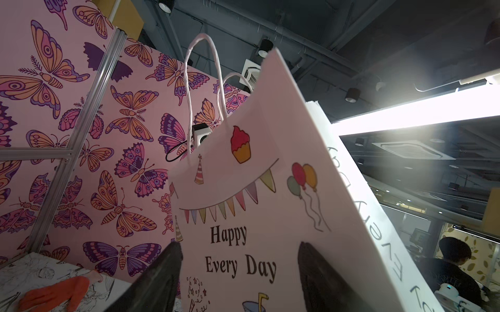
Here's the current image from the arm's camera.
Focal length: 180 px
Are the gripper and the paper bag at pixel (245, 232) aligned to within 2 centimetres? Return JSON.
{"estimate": true}

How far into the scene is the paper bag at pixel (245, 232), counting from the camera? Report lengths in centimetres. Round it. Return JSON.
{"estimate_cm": 12}

